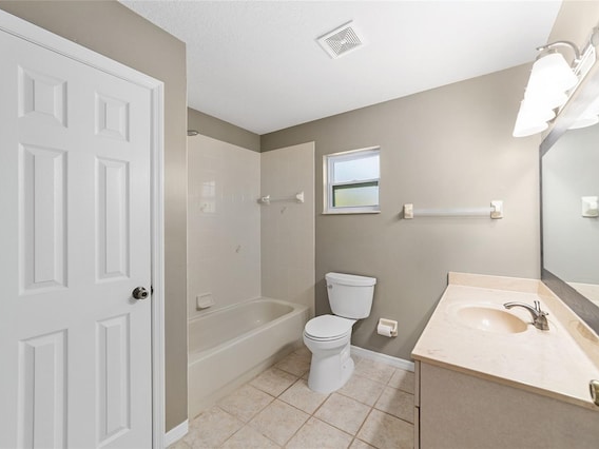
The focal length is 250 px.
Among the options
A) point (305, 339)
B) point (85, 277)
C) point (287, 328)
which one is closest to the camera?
point (85, 277)

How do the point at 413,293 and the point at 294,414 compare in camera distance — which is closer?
the point at 294,414

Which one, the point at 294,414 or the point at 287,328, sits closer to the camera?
the point at 294,414

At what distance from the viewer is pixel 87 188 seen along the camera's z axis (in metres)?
1.15

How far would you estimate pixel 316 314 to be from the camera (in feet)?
8.39

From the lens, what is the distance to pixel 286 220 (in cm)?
283

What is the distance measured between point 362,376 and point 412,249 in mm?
1110

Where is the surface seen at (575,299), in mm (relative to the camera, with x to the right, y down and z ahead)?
(1166, 318, 1041)

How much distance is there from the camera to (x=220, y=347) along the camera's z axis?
5.96 feet

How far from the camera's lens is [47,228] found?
1057 millimetres

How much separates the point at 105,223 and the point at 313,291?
6.17 ft

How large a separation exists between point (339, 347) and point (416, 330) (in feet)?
2.33

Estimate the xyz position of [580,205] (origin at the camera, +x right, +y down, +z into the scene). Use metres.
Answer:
(1.11, -0.08, 0.97)

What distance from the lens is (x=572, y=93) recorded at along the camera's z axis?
111 cm

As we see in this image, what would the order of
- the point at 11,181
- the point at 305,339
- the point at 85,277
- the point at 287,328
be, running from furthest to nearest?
the point at 287,328, the point at 305,339, the point at 85,277, the point at 11,181

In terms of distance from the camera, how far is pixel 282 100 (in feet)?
7.26

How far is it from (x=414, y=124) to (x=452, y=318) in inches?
61.3

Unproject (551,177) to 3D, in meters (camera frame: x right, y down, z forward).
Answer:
(1.38, -0.26, 1.35)

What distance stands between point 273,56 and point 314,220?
1471 millimetres

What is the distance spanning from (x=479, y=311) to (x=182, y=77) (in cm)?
218

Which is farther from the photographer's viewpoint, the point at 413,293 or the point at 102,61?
the point at 413,293

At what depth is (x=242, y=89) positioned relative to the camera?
204 centimetres

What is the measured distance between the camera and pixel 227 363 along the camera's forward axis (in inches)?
71.4
